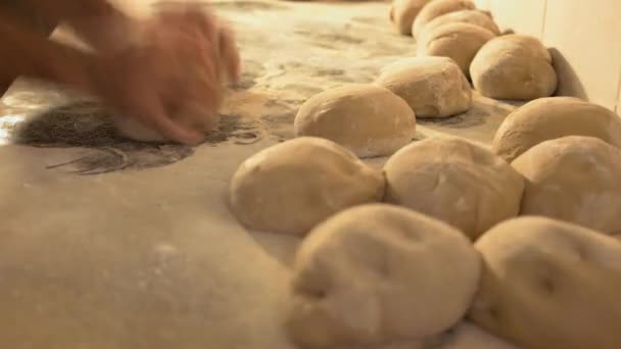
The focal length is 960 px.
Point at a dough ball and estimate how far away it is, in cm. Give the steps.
Pixel: (300, 186)
Edges: (231, 198), (378, 171)
Apparent size = √((378 - 231)² + (198 - 171)²) = 149 px
True size ≈ 11.5 cm
Depth = focal length · true size / apparent size = 960 · 11.5 / 149 = 74.1 cm
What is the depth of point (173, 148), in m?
0.869
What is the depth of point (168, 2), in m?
0.977
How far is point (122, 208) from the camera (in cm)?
76.9
